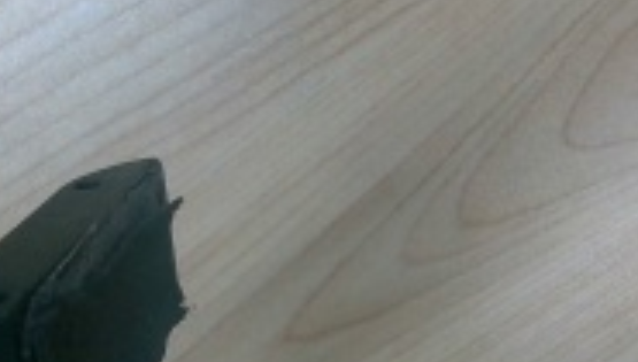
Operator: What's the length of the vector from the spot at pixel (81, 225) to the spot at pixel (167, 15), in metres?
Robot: Straight line: 0.090 m.
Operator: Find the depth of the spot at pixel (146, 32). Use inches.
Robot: It's roughly 6.7 in from the lens.
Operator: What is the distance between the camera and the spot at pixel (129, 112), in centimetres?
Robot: Roughly 17.0 cm from the viewpoint.
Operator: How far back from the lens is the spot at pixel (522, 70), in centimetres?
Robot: Approximately 16.8 cm.
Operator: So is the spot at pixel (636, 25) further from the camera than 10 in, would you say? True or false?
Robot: false
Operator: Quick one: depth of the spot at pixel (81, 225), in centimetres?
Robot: The spot at pixel (81, 225) sits about 9.1 cm away.
